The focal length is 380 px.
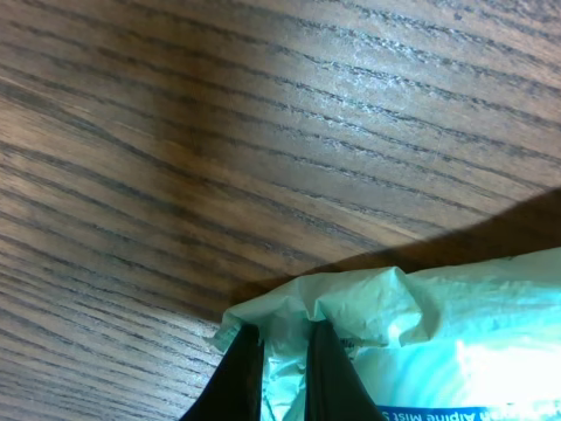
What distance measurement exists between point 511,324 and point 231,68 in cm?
9.8

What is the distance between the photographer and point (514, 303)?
4.04 inches

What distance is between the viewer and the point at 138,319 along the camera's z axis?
9.7 cm

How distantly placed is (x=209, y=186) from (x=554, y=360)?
0.10 metres

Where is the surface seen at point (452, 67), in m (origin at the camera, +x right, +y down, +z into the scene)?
(0.040, -0.033, 0.089)

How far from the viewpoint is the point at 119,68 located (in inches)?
3.22

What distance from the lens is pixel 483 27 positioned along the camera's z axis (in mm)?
87

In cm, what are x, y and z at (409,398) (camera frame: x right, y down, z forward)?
(3.5, 5.1, 10.3)

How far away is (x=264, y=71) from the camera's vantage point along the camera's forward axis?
0.279ft

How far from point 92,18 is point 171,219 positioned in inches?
1.84

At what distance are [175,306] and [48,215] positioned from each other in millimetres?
38

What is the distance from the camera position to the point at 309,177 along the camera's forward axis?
92mm

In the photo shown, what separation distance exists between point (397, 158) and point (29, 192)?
0.289 feet

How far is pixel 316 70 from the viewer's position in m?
0.09

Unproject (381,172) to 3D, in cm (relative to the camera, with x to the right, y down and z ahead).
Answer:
(2.5, -0.9, 9.4)

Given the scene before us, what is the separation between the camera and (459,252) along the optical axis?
101 mm

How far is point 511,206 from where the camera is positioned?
99mm

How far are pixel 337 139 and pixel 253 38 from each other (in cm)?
3.0
